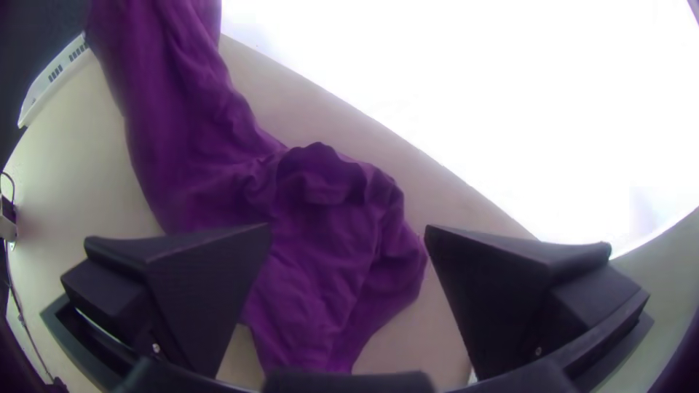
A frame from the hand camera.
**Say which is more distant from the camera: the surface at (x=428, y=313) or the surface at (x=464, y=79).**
The surface at (x=464, y=79).

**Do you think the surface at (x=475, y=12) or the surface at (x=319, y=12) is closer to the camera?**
The surface at (x=475, y=12).

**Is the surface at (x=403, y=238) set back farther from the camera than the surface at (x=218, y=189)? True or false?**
True.

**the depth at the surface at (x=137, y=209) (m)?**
0.227 m.

